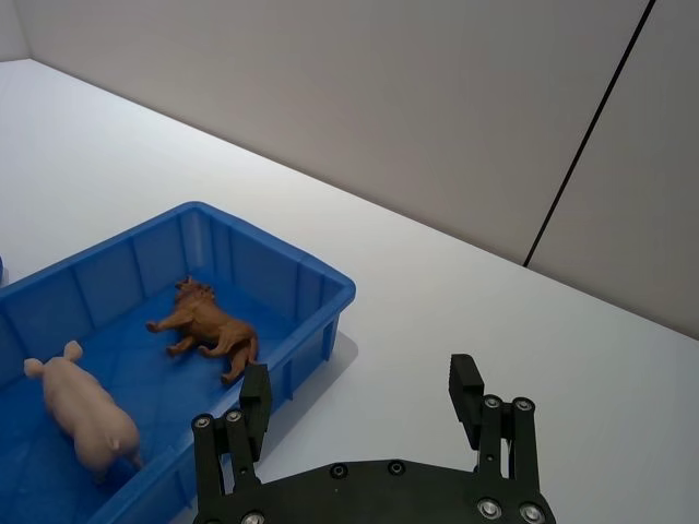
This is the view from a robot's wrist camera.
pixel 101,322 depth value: 33.4 centimeters
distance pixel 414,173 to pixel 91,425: 40.3 centimeters
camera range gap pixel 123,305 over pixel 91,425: 11.9 centimeters
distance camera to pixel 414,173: 50.8 centimeters
